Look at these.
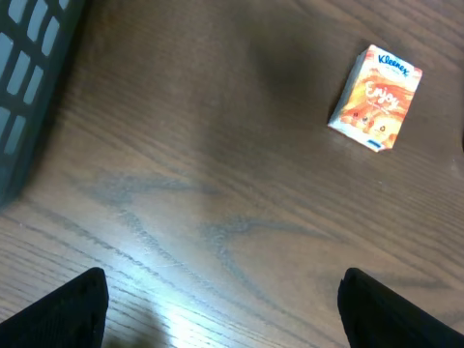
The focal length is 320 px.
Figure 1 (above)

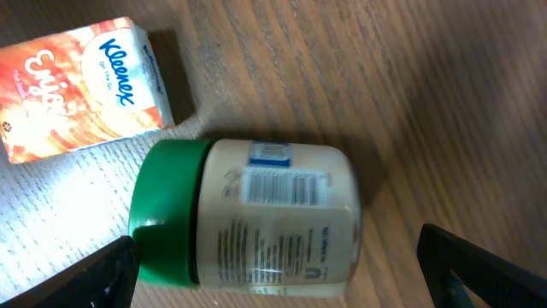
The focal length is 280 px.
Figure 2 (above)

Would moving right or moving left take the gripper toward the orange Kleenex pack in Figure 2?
left
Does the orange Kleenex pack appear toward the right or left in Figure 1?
right
